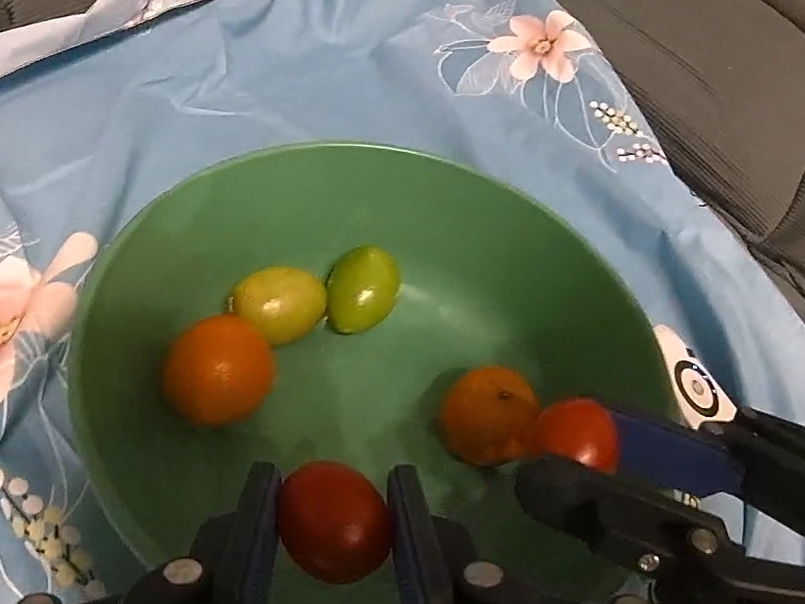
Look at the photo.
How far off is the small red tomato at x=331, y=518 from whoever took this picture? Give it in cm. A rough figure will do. 10 centimetres.
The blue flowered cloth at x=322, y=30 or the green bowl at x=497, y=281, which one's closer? That would be the green bowl.
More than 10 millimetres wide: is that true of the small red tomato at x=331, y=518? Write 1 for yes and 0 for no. 1
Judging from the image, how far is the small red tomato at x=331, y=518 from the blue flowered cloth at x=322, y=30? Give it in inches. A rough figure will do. Somewhere around 21 inches.
